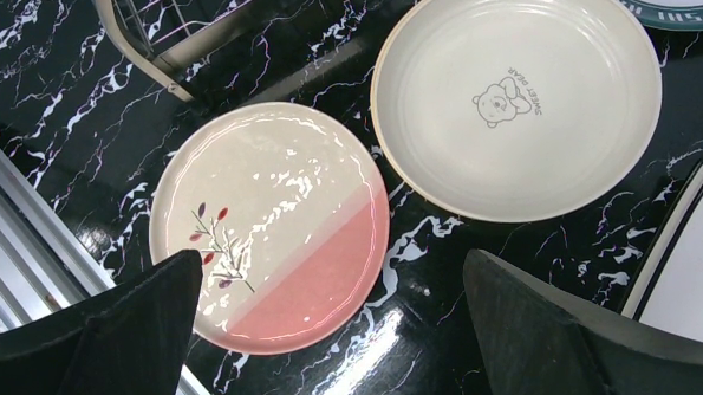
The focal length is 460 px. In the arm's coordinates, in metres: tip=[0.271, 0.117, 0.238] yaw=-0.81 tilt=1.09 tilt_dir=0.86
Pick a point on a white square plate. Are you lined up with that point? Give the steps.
White square plate: at (687, 280)
Spot straight below the gripper: (389, 283)
Error right in the image ≈ 0.198 m
Error up in the image ≈ -0.002 m
Image right, in the arm's axes = (cos(yaw), sin(yaw)) = (cos(-0.81), sin(-0.81)) = (0.689, -0.724)
Image up, in the arm's axes = (-sin(yaw), cos(yaw)) = (0.724, 0.689)
Move = error right × image right + error up × image up = 0.198 × (0.689, -0.724) + (-0.002) × (0.724, 0.689) = (0.135, -0.145) m
Goal = tip + move = (0.271, 0.117) + (0.135, -0.145) = (0.406, -0.028) m
Distance to move = √(0.135² + (-0.145)²) = 0.198 m
Lined up (within 0.02 m)? 0.198 ≥ 0.02, so no
